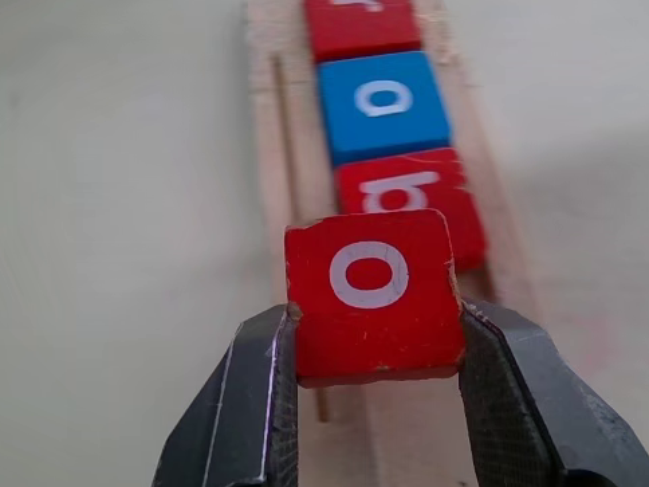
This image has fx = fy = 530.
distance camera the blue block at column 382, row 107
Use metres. It's roughly 0.141 metres from the lens.
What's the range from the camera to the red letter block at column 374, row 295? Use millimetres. Somewhere near 96 millimetres.
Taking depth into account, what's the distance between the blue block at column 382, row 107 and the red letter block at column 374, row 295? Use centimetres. Roughly 6.8 centimetres.
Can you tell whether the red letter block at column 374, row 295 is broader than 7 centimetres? no
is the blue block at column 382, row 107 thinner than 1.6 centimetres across no
